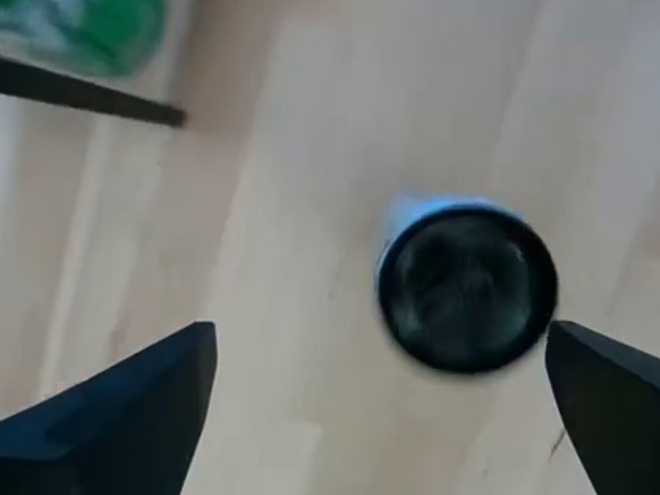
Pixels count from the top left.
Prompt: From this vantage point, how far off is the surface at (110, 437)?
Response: 6.6cm or so.

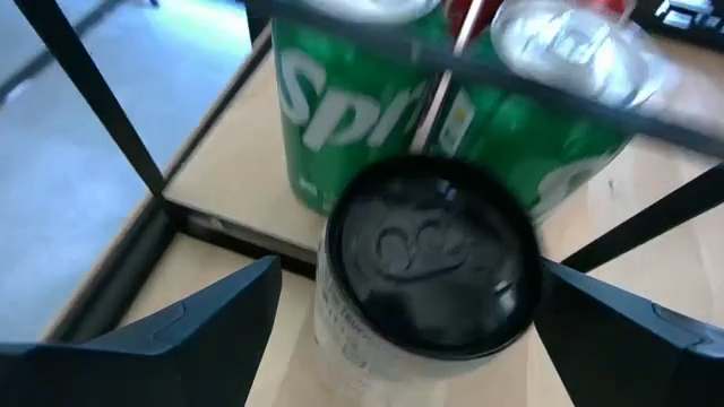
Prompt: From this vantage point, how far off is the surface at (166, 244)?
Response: 23.3cm or so.

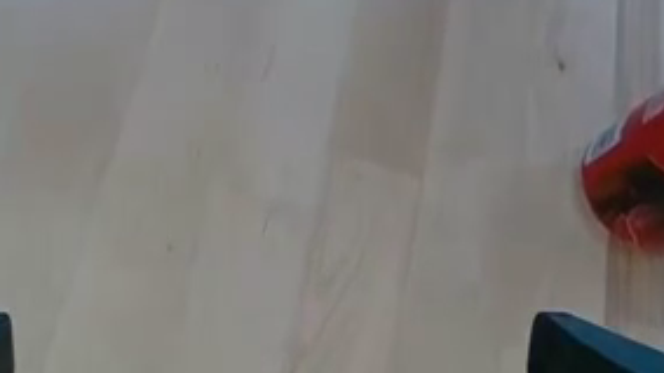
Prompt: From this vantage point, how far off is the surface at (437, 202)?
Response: 36.8cm or so.

